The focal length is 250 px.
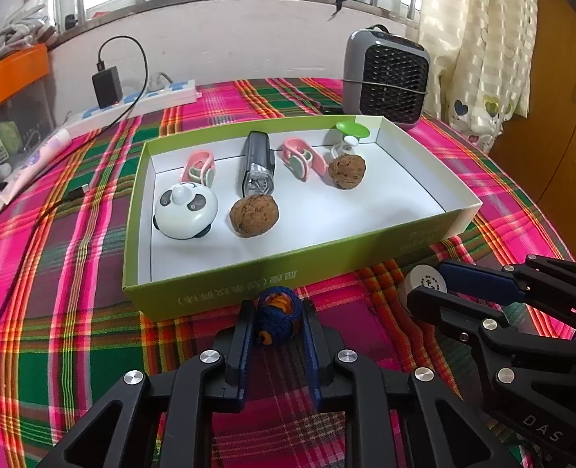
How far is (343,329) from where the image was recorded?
12.3 centimetres

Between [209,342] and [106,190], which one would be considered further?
[106,190]

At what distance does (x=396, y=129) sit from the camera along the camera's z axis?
22.6 cm

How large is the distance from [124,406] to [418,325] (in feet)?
0.473

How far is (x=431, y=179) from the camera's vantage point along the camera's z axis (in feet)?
0.661

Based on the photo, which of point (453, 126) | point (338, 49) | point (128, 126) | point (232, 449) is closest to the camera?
point (232, 449)

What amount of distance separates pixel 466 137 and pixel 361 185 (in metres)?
0.727

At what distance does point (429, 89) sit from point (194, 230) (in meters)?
0.763

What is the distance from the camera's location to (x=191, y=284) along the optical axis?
0.325ft

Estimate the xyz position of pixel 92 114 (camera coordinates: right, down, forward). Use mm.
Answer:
(-313, -199, 282)

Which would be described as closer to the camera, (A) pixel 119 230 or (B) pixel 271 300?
(B) pixel 271 300

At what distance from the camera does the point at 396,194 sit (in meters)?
0.202

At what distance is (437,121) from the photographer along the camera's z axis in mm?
386

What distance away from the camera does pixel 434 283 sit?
0.407ft

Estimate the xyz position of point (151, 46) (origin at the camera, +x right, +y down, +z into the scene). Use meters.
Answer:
(-0.277, -0.399, 0.359)

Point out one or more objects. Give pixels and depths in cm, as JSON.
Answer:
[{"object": "green box", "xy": [277, 281], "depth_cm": 12.1}, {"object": "blue-corded bead", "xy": [278, 316], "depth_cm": 10.7}, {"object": "panda toy", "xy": [186, 210], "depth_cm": 14.6}, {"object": "little black flashlight", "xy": [259, 166], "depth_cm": 16.6}, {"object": "plaid counter", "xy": [73, 334], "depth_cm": 10.1}]

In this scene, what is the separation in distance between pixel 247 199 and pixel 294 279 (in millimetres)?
55

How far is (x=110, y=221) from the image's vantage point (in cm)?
16.2
